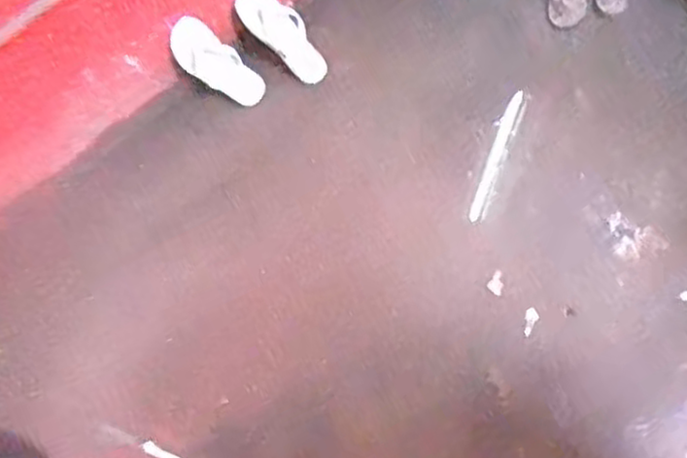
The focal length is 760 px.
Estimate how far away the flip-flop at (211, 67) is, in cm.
164.6
